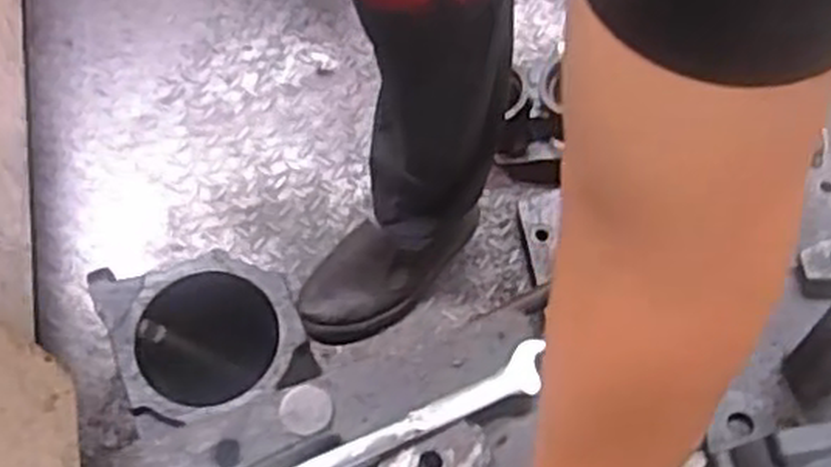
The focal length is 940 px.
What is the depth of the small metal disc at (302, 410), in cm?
68.8
